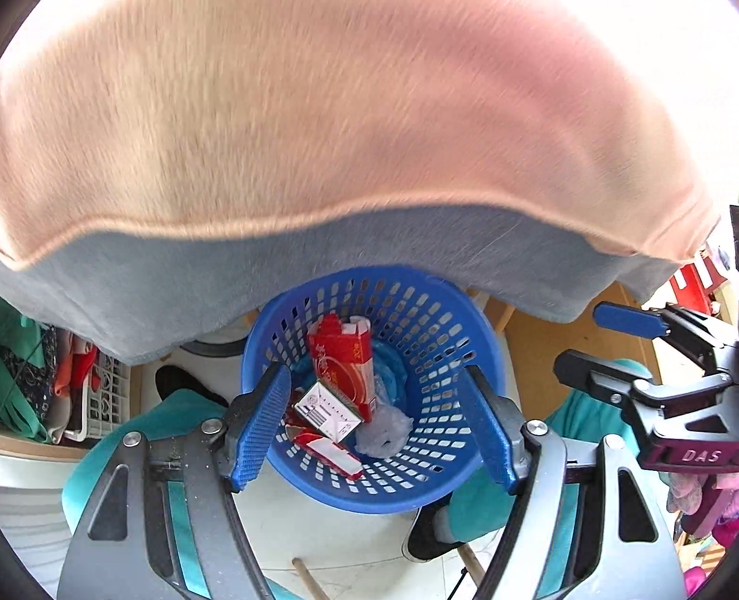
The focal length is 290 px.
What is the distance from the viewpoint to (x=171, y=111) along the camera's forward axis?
0.060 meters

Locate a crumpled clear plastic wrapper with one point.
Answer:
(384, 432)

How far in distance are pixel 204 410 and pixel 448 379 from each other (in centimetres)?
36.6

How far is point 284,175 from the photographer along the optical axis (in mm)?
93

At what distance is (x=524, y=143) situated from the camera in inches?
4.07

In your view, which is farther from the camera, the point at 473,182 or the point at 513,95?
the point at 473,182

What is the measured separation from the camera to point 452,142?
0.331ft

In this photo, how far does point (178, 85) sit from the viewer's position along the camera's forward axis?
55 millimetres

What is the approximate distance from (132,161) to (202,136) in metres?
0.028

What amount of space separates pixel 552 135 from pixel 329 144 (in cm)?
10.0

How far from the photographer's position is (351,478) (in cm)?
25.7

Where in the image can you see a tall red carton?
[344,367]

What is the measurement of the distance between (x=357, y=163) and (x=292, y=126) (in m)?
0.028

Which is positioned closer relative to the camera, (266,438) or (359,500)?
(266,438)

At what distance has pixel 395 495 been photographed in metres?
0.216

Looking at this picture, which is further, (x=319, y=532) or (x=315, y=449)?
(x=319, y=532)

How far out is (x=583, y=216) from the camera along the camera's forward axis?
0.466 ft

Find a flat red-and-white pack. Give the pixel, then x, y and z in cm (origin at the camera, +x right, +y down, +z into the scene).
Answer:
[322,449], at (-4.7, 15.1, 26.9)

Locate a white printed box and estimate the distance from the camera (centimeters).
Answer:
(327, 415), 28.6 centimeters

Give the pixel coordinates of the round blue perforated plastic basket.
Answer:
(432, 325)

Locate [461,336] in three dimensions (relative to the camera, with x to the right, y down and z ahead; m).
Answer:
(0.099, 0.039, 0.305)

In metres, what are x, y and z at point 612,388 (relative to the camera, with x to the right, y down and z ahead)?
(0.097, 0.036, 0.084)
